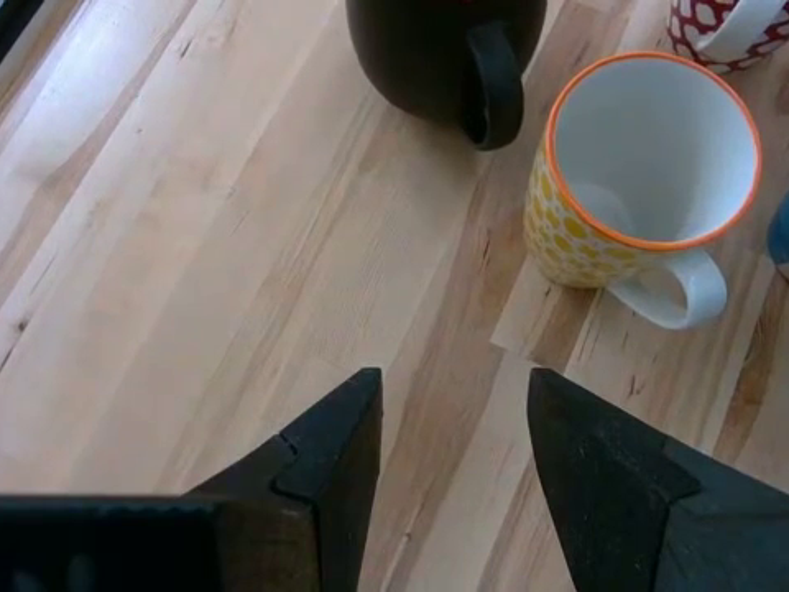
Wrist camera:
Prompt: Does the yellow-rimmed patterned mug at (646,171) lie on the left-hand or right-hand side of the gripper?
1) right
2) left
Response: 1

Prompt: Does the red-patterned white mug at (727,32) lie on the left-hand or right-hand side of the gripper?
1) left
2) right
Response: 2

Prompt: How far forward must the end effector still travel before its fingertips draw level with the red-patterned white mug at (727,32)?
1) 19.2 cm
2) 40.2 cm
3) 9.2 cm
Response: 1

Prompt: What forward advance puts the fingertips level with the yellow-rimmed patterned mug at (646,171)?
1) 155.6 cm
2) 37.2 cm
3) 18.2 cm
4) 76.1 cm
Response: 3

